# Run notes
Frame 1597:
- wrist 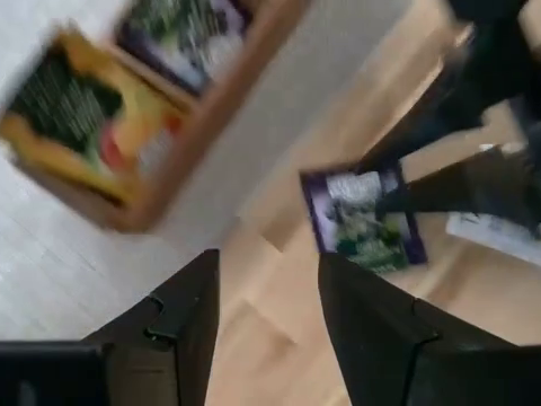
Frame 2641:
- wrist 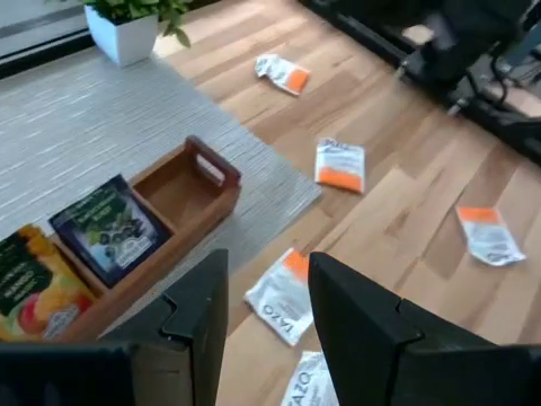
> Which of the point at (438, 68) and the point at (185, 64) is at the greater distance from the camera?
point at (438, 68)
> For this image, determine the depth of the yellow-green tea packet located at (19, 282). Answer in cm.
25.2
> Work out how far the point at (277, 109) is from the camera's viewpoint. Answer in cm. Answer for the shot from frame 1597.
25.0
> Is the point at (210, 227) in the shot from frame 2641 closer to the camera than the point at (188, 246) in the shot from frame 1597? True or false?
False
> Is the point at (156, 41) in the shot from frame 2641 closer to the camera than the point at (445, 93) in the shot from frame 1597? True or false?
False
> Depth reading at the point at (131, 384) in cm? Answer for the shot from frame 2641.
3.4
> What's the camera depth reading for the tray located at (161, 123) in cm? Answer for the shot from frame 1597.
20.9
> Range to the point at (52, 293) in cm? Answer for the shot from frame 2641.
26.7
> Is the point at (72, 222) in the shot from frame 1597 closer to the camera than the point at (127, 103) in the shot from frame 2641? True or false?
True
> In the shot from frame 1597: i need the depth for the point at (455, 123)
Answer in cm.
17.4
